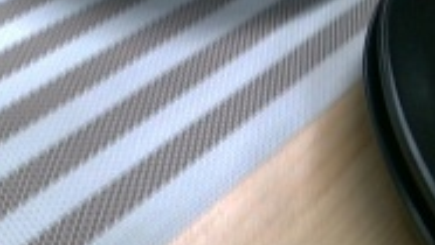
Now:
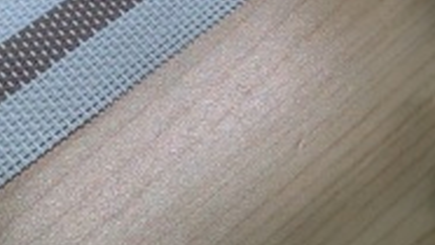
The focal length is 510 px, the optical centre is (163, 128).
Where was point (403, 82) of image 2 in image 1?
out of view
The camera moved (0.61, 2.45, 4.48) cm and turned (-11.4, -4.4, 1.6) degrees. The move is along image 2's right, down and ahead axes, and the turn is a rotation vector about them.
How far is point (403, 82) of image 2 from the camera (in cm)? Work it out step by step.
Same point in image 1: out of view, so can't triangulate
Estimated depth ~ 10.7 cm
